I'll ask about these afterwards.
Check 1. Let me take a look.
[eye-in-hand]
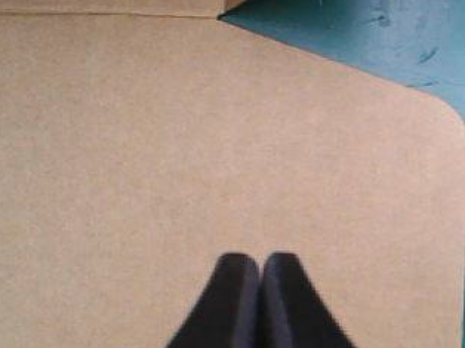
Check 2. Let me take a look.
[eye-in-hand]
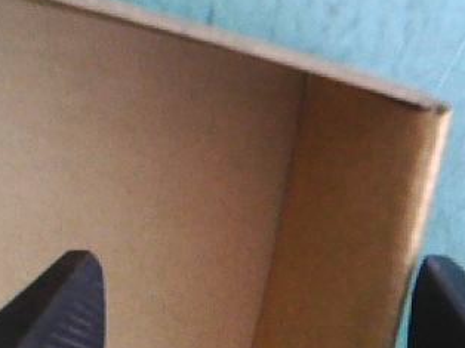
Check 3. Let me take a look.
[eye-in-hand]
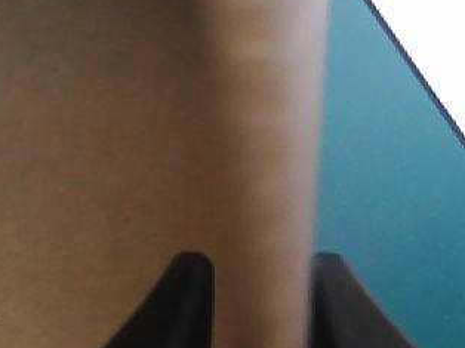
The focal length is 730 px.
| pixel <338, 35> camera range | 10 inches |
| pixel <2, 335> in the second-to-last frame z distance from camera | 4 inches |
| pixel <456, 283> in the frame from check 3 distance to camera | 10 inches |
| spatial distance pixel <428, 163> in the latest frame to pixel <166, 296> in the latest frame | 7 inches |
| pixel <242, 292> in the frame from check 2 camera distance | 9 inches |
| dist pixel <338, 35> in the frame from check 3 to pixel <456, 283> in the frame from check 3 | 4 inches |
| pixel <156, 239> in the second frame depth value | 9 inches |
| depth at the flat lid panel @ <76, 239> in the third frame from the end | 11 inches |
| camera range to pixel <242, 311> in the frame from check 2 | 9 inches |
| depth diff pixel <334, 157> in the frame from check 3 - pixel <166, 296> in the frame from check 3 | 6 inches |
